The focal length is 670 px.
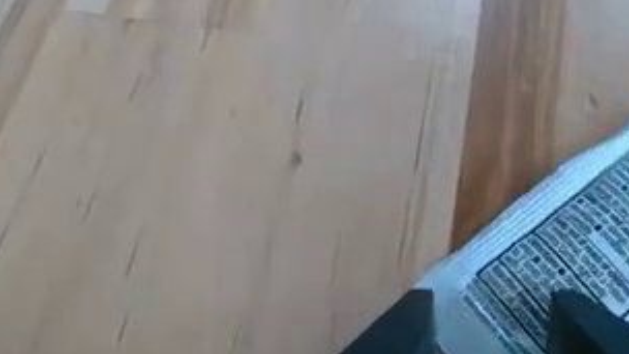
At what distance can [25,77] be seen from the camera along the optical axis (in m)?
0.096

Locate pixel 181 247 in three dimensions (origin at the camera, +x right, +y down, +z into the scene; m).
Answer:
(-0.015, 0.008, 0.084)

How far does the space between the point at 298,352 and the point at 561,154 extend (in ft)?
0.140

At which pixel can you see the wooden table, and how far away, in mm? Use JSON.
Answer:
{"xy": [176, 139], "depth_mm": 90}

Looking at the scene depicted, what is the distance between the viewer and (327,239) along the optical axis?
84mm

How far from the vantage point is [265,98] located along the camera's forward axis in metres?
0.093

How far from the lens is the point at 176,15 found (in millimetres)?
99

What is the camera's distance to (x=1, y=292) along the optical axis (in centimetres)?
8.5

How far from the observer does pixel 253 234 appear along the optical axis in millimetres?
84

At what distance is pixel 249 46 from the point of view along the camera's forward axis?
9.6 cm

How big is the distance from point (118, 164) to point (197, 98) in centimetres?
1.3

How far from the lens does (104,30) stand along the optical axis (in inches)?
3.86

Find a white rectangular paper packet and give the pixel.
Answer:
(603, 259)

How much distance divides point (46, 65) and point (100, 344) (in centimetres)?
3.9

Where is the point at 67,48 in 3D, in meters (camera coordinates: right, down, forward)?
(-0.032, -0.017, 0.097)
